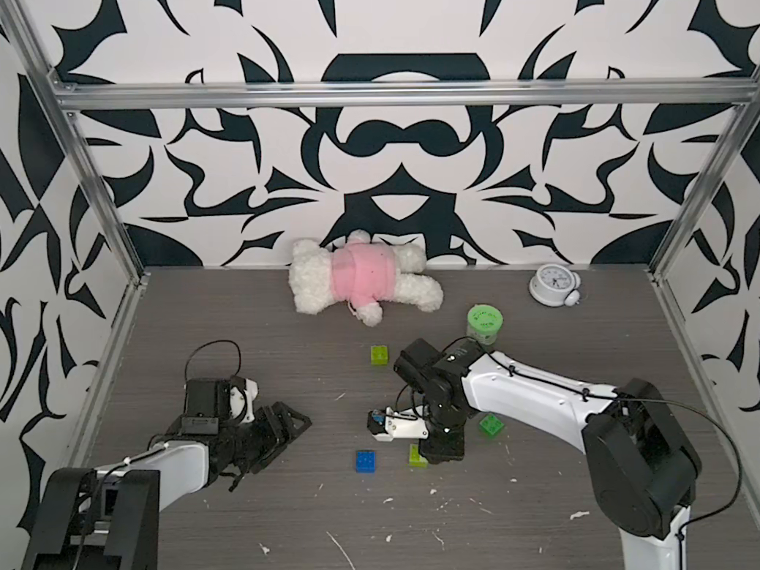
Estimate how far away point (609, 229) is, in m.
1.20
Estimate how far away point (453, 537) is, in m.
0.87
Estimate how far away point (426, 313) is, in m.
1.15
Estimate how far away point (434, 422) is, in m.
0.80
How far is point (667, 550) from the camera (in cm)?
56.3
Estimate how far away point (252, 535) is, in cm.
87.3
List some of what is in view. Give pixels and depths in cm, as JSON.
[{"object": "white alarm clock", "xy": [551, 284], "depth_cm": 115.9}, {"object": "white plush teddy pink shirt", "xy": [364, 275], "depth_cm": 109.6}]
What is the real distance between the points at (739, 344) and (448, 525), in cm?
64.2
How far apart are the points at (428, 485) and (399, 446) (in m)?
0.08
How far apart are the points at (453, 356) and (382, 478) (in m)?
0.32
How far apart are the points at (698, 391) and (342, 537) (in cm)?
72.8
